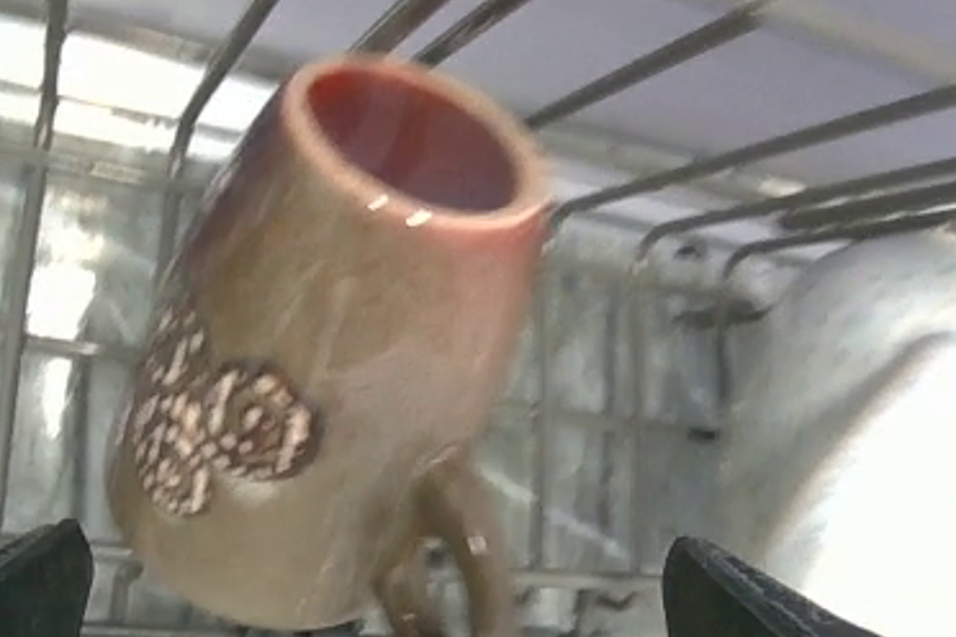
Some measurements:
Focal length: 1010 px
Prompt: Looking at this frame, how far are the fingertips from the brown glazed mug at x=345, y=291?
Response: 0.040 m

